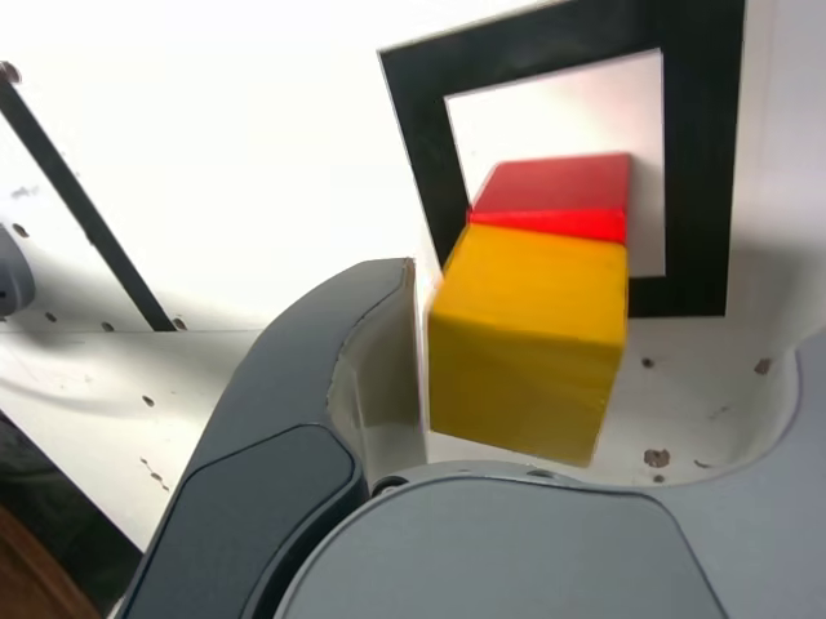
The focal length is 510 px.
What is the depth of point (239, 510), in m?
0.066
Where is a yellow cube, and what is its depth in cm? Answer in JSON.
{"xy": [525, 323], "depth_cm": 10.6}
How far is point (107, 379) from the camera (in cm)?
35.2
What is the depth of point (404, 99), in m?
0.163
